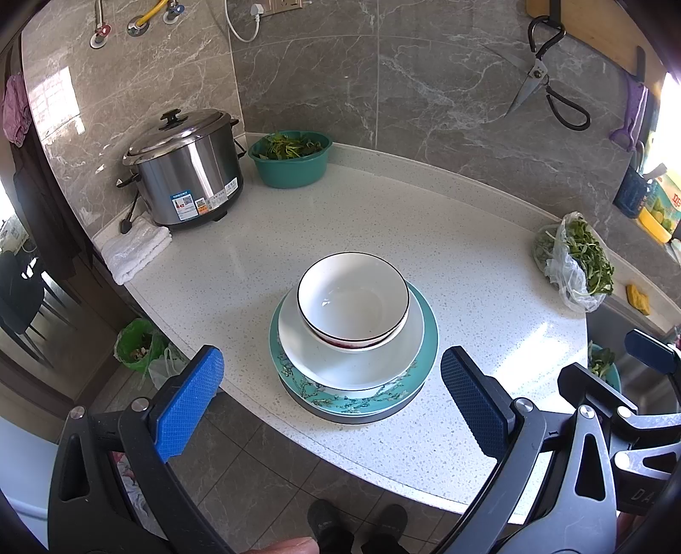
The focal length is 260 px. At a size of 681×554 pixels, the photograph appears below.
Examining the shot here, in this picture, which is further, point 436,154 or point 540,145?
point 436,154

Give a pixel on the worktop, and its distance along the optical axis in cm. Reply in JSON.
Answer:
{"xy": [467, 278], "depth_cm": 41.9}

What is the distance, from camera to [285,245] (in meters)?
0.481

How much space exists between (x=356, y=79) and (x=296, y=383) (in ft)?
2.036

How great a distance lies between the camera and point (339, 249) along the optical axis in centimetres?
46.9

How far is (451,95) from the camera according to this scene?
41.8 cm

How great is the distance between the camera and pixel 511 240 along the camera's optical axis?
1.580 ft

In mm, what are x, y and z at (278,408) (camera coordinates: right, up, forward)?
(-67, -163, 293)

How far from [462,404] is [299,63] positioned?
0.746m

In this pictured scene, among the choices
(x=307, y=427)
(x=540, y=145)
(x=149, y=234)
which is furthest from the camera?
(x=149, y=234)

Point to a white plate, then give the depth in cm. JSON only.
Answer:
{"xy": [349, 362], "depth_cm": 26.1}

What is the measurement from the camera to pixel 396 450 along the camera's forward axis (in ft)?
0.831

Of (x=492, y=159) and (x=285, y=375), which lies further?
(x=492, y=159)

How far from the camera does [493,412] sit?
0.063 metres

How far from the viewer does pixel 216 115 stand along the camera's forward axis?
441 mm

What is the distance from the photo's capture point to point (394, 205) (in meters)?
0.556

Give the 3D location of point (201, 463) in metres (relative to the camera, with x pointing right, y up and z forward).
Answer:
(-0.616, -0.877, 0.890)

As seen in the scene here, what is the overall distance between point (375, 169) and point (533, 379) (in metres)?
0.582

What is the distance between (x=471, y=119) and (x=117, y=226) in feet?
2.839
